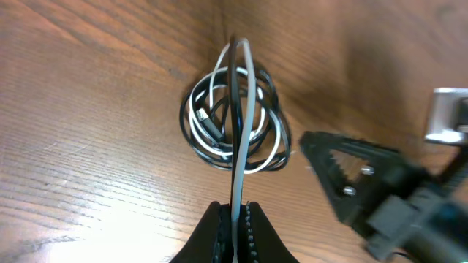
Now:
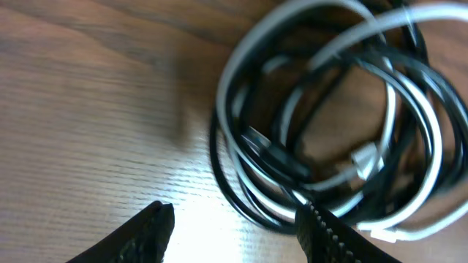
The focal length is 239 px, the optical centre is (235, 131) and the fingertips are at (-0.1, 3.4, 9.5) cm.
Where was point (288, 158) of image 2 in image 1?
[216, 129]
